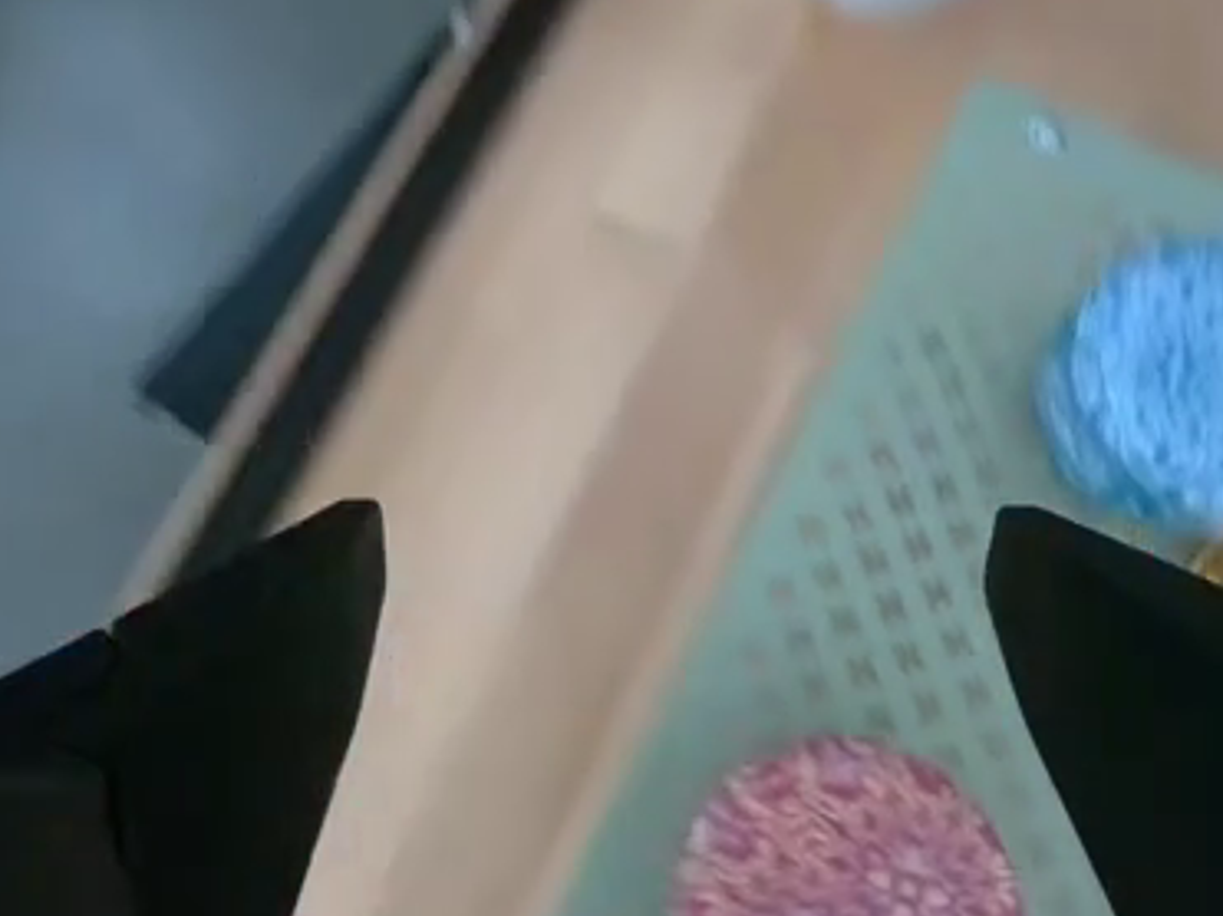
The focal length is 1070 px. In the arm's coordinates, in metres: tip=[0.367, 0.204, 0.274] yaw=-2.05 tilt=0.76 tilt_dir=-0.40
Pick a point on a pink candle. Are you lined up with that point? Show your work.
Pink candle: pixel (845, 841)
Going straight down, the gripper lands at: (677, 700)
Gap right in the picture ≈ 0.030 m
Gap up in the picture ≈ -0.030 m
Picture right, in the arm's axes = (cos(yaw), sin(yaw)) = (cos(-2.05), sin(-2.05)) = (-0.461, -0.887)
Picture up, in the arm's axes = (-sin(yaw), cos(yaw)) = (0.887, -0.461)
Move = gap right · picture right + gap up · picture up = 0.030 · (-0.461, -0.887) + (-0.030) · (0.887, -0.461) = (-0.040, -0.013) m
New position = tip + move = (0.367, 0.204) + (-0.040, -0.013) = (0.327, 0.191) m
Length of the move = √((-0.040)² + (-0.013)²) = 0.042 m
Lined up (within 0.02 m)? 0.042 ≥ 0.02, so no
